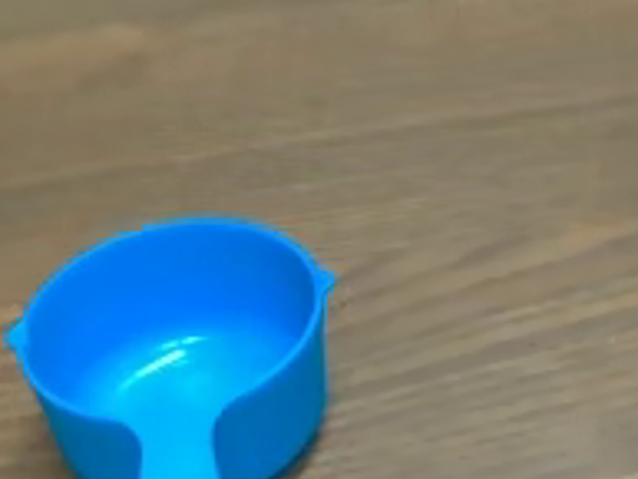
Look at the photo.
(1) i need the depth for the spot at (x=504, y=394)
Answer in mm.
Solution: It's about 330 millimetres away.
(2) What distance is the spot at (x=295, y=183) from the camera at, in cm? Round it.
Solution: About 44 centimetres from the camera.
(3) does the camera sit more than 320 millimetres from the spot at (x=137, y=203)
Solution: Yes.
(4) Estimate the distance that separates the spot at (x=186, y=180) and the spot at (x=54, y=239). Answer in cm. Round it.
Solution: That's roughly 6 centimetres.
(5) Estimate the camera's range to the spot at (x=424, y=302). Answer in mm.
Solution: Maybe 370 millimetres.
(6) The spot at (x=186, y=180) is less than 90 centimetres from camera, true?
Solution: Yes.
